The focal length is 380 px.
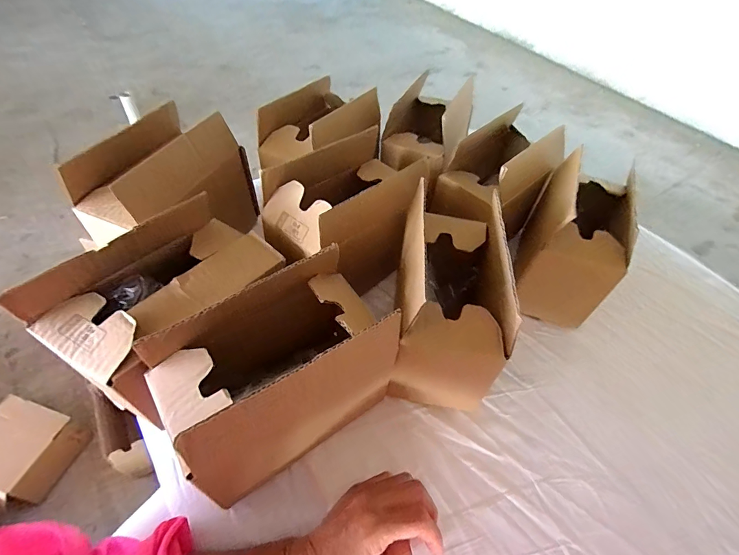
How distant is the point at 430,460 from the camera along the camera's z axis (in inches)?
14.85

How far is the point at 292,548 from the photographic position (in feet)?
1.01

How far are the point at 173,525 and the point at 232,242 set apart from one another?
25.0 cm

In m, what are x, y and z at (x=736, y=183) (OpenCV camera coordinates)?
(1.985, -0.510, 2.040)

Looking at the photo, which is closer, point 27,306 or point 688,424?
point 27,306

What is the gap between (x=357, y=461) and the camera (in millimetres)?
369

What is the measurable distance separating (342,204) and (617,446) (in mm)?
382

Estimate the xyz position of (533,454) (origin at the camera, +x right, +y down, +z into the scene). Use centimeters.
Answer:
(16.9, 18.2, 39.0)

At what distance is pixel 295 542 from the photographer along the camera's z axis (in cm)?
31.5

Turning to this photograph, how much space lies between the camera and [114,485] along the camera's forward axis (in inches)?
35.24

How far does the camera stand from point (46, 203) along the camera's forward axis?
1335mm

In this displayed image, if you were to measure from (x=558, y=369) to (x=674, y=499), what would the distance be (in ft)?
0.51

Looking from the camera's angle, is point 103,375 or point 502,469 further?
point 502,469

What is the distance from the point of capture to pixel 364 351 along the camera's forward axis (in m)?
0.30

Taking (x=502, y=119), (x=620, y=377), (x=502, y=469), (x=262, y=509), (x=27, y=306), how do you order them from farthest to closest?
(x=502, y=119), (x=620, y=377), (x=502, y=469), (x=262, y=509), (x=27, y=306)

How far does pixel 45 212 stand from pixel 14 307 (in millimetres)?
1387

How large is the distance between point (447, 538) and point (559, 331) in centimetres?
28.9

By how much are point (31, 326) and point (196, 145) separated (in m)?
0.25

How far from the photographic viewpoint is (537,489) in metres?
0.37

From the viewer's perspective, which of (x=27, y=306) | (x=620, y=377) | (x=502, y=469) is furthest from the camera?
(x=620, y=377)

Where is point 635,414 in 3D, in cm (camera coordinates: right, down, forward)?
(29.7, 15.3, 42.2)

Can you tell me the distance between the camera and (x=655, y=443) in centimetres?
40.0

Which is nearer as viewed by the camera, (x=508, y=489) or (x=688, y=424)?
(x=508, y=489)
